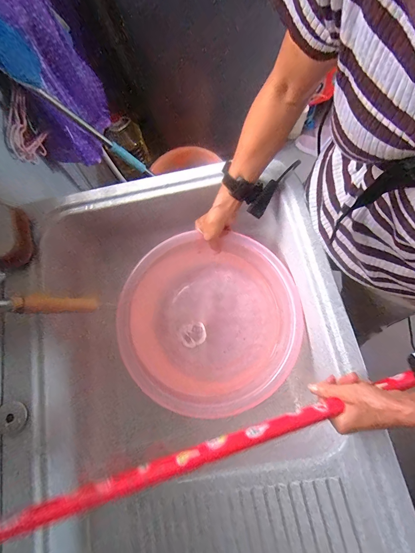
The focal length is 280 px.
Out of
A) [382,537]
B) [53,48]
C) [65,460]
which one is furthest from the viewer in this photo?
[53,48]

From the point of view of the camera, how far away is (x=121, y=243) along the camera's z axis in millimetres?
637

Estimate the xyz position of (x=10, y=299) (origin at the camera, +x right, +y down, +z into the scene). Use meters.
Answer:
(-0.281, 0.033, 0.402)

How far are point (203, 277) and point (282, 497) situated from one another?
41.3cm

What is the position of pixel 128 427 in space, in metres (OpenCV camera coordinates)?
(-0.159, 0.307, 0.571)

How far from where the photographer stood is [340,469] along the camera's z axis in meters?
0.42

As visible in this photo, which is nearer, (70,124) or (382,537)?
(382,537)

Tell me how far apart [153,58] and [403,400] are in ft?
4.21

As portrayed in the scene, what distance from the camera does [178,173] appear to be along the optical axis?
0.53 m

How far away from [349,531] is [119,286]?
0.59 meters

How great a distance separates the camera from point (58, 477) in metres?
0.47

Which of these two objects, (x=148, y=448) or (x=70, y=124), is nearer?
(x=148, y=448)

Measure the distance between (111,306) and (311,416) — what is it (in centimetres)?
47.7

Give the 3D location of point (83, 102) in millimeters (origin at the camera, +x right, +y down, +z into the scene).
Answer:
(-316, -443, 718)

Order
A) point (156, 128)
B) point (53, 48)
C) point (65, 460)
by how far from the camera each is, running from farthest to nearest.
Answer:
point (156, 128), point (53, 48), point (65, 460)

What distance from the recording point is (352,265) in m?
0.42

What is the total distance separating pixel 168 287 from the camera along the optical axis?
617mm

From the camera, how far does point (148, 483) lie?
0.30 metres

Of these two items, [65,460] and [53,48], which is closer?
[65,460]

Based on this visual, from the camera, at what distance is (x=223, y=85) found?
4.128 ft

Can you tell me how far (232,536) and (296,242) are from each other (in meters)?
0.48

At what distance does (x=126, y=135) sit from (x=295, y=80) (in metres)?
1.04

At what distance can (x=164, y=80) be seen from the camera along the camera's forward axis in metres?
1.16
